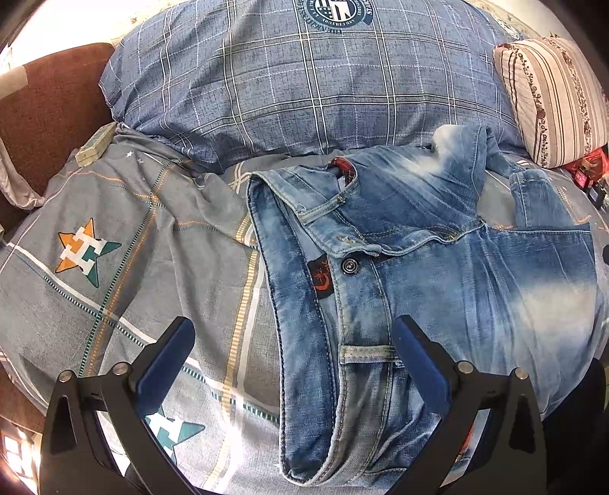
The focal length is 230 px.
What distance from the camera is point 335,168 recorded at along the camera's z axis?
290mm

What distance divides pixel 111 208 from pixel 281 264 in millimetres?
313

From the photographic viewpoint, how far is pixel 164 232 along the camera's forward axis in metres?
0.306

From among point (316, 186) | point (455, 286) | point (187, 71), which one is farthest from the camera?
point (187, 71)

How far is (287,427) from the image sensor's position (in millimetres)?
133

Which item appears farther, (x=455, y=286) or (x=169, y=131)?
(x=169, y=131)

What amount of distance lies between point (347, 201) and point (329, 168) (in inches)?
2.83

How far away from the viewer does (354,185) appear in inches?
10.24

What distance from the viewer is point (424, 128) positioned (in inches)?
15.27

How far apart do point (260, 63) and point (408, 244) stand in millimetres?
426

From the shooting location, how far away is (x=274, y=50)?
0.333m

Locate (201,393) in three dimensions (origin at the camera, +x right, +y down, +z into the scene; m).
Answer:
(-0.080, 0.123, 0.162)

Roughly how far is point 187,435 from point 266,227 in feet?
0.763

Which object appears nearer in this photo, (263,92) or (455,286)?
(455,286)

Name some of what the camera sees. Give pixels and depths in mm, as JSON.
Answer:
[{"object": "grey bedspread", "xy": [125, 236], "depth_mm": 278}]

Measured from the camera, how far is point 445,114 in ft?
1.187

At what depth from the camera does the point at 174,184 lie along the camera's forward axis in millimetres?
370

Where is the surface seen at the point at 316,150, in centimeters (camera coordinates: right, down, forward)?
(4.2, -19.9, 43.6)
